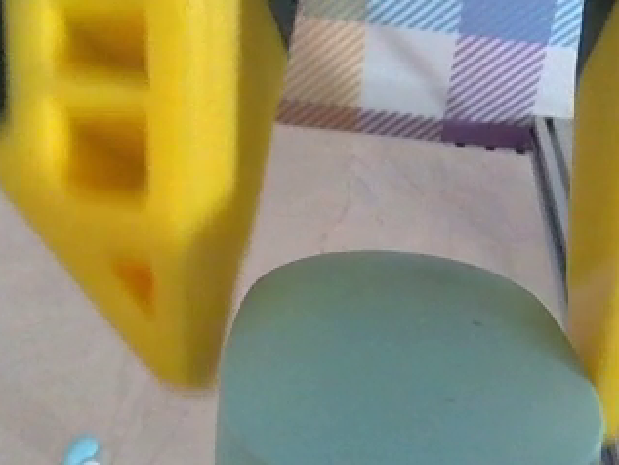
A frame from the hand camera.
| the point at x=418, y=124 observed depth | 79cm |
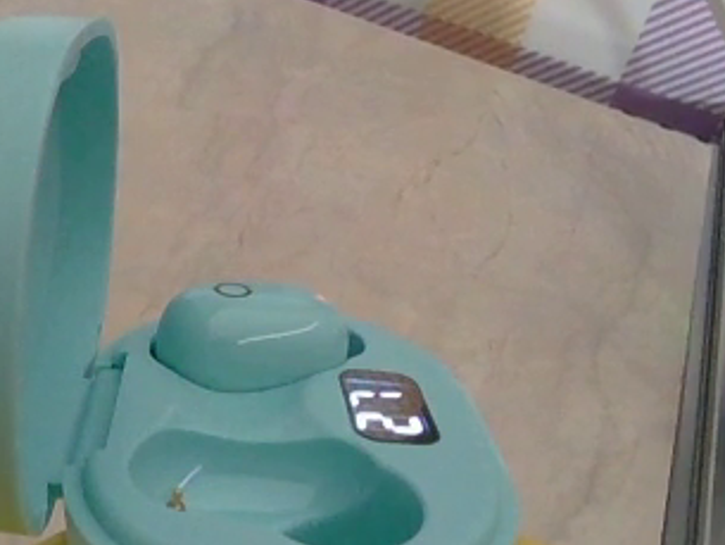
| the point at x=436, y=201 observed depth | 58cm |
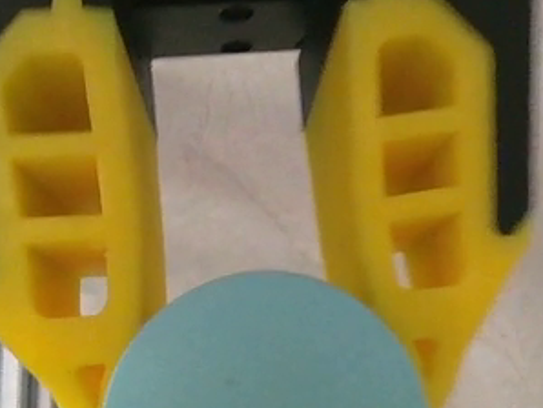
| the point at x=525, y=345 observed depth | 36cm |
